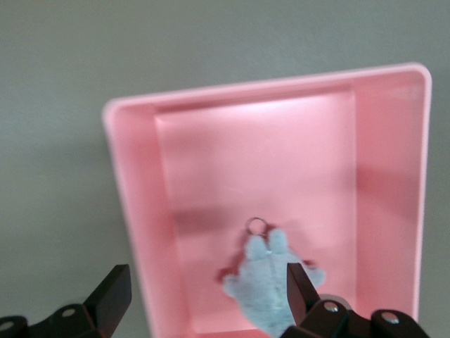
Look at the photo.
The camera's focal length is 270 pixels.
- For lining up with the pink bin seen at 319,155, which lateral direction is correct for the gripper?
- right
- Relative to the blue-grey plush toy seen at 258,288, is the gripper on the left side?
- yes
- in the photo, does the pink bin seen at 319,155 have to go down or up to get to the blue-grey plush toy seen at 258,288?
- down
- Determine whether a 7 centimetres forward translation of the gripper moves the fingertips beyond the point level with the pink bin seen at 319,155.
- no
